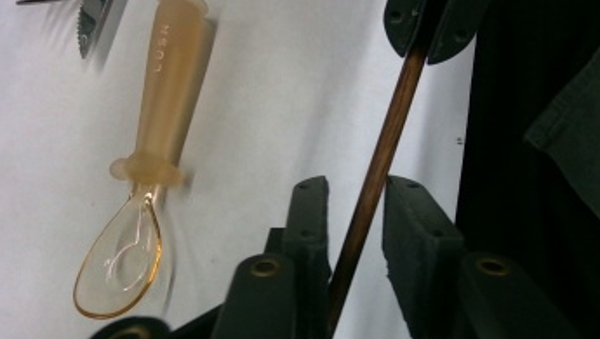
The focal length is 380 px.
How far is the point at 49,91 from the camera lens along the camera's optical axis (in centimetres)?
17.3

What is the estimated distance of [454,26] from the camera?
8.7 centimetres

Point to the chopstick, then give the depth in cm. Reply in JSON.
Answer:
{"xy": [374, 181], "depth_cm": 8.5}

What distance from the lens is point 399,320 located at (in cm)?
13.4

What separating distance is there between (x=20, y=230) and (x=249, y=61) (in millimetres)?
117

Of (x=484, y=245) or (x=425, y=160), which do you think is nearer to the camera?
(x=425, y=160)

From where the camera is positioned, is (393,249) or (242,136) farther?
(242,136)

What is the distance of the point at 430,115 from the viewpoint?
0.150m

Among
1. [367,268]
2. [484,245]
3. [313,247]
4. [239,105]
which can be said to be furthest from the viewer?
[484,245]

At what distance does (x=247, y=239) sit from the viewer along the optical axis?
0.483 ft

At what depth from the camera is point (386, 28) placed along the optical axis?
0.310 ft

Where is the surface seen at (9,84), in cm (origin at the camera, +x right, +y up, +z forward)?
(-12.8, 3.8, 17.6)

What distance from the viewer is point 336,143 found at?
0.152m

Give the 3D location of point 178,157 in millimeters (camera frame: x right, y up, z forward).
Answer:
(-49, 5, 157)

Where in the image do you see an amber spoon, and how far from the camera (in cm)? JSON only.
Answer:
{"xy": [143, 172], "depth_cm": 14.9}

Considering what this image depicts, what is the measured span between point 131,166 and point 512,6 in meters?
0.218

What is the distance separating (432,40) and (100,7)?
0.153 meters

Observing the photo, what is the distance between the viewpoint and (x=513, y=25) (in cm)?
20.8

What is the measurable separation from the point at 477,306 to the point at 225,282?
10.5cm
